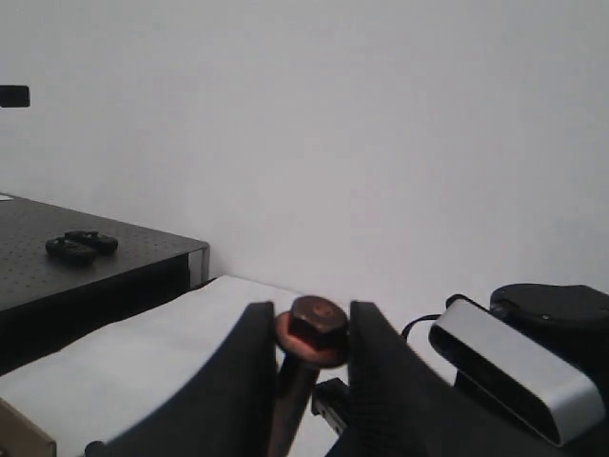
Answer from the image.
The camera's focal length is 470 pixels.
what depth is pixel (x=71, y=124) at 43.2 in
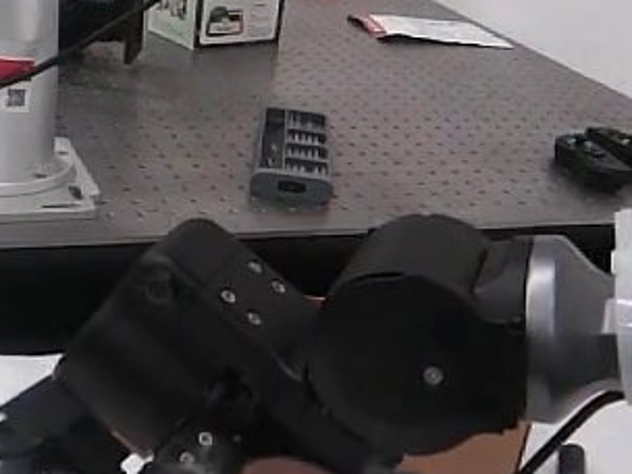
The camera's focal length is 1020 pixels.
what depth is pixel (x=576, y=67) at 56.4 in
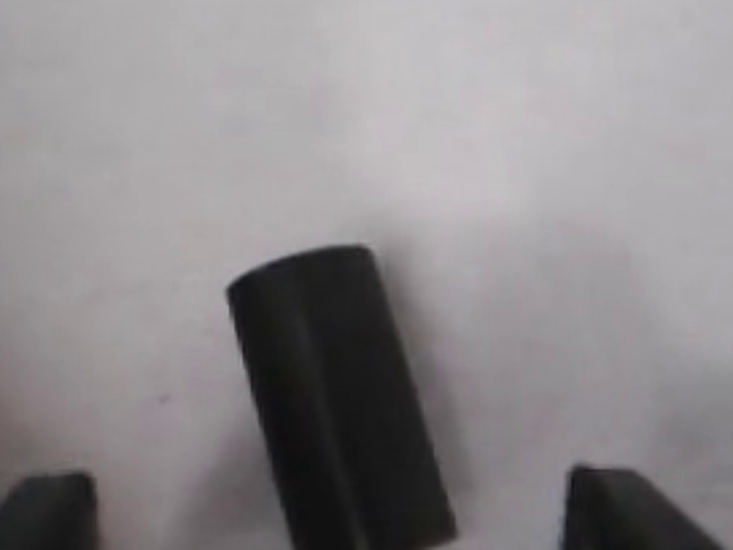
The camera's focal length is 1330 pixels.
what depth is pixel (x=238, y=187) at 7.3 in
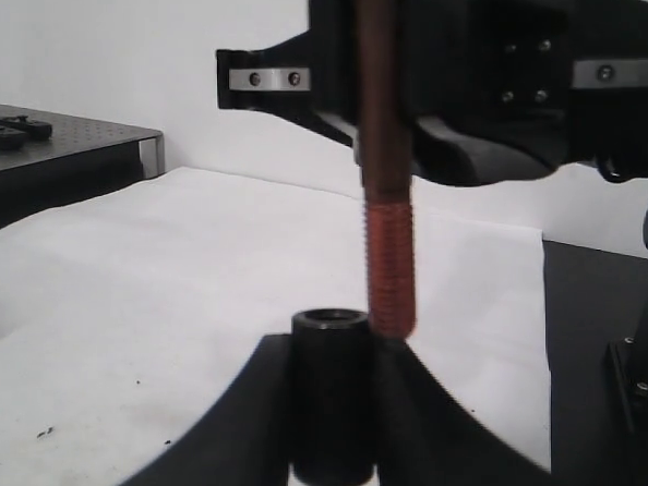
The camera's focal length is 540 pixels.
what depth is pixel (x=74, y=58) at 38.5 in
